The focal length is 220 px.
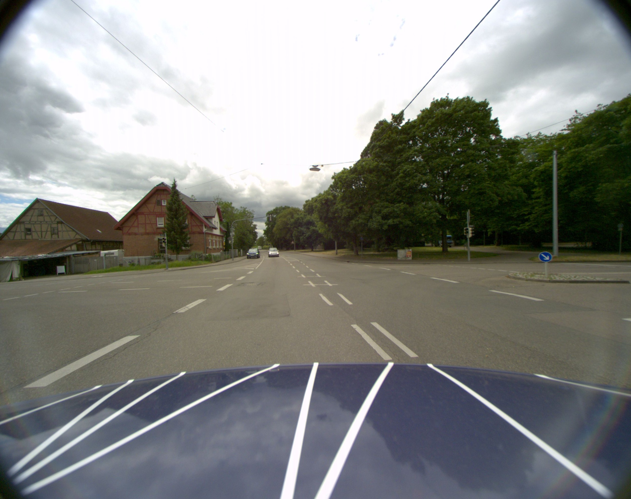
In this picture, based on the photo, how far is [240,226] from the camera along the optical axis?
170 feet

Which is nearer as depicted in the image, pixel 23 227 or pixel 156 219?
pixel 156 219

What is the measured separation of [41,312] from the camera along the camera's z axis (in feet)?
22.9

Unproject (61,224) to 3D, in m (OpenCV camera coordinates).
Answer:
(-38.73, -4.23, 33.59)

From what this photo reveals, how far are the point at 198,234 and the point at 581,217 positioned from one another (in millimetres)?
46351

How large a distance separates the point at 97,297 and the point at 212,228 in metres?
22.9

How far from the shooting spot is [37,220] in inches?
1303

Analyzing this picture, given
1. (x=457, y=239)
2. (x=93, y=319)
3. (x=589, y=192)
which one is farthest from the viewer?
(x=457, y=239)

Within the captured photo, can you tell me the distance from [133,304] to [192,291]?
2.25 meters

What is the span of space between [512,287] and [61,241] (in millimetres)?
51849

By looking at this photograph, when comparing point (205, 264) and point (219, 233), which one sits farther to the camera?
point (219, 233)

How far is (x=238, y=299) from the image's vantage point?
7540mm

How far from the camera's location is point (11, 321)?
6.05 meters

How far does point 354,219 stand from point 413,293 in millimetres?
17807

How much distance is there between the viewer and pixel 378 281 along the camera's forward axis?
10.7m

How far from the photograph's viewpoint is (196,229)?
1179 inches

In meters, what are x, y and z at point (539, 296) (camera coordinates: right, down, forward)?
(7.16, 1.43, 7.11)

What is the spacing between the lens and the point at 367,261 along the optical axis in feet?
76.4

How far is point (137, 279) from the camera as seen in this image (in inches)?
618

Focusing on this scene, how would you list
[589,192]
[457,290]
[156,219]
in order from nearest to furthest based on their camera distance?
1. [457,290]
2. [589,192]
3. [156,219]

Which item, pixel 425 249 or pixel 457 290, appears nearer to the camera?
pixel 457 290

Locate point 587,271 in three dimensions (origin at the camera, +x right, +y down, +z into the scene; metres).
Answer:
(14.58, 1.07, 11.93)

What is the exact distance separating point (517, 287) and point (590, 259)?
16.3m
